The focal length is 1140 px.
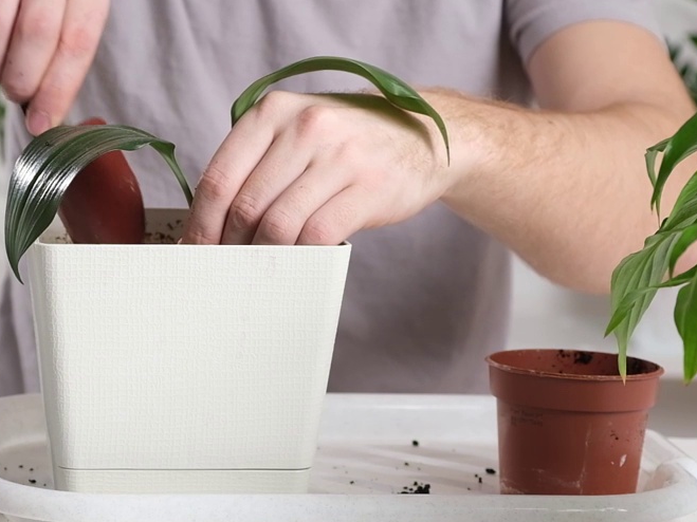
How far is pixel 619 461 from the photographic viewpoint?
72 centimetres

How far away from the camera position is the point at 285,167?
702 millimetres

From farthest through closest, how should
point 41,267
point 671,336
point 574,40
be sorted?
point 671,336 > point 574,40 > point 41,267

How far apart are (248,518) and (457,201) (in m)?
0.42

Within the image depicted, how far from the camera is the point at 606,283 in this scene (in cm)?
124

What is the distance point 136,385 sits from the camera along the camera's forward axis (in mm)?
666

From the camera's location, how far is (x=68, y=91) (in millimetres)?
794

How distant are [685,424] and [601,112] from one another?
1.16 meters

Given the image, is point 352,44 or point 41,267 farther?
point 352,44

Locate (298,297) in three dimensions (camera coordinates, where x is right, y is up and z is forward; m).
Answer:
(-0.03, -0.02, 0.67)

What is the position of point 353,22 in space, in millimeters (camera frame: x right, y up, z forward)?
(6, 272, 1308)

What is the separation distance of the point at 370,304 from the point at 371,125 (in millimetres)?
547

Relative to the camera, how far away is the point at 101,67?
129cm

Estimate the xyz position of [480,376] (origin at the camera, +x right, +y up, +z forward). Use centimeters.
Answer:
(15, -13, 133)

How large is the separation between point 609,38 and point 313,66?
619 millimetres

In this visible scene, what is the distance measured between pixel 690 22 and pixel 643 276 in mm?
2158

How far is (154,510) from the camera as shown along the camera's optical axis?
635 millimetres

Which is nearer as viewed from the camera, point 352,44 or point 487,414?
point 487,414

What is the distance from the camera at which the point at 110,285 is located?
0.64m

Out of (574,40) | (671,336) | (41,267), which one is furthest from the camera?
(671,336)

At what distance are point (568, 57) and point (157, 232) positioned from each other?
2.01 feet

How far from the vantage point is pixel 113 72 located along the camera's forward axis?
1.28m

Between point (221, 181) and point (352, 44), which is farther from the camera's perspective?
point (352, 44)
